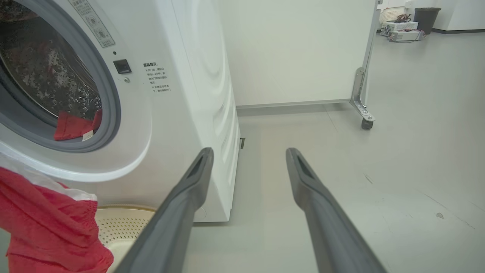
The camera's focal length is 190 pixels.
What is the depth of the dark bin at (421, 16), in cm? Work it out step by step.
True size ≈ 23.0 cm
Edges: (414, 13), (434, 21)
Size in pixels = √((434 - 414)² + (21 - 13)²) = 22 px
Distance = focal length · true size / size in pixels = 190 · 23.0 / 22 = 198.6 cm
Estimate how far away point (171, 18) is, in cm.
25.4
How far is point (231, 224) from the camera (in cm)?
53.4
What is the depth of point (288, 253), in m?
0.46
